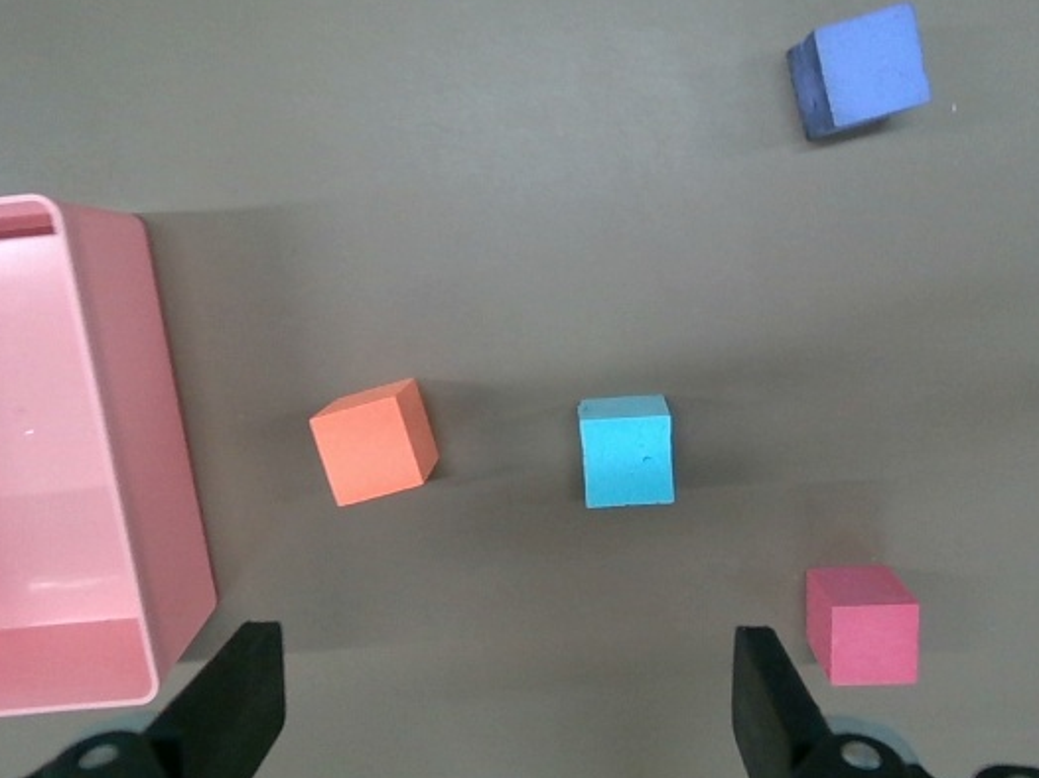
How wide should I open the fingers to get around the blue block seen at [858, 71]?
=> 0.076 m
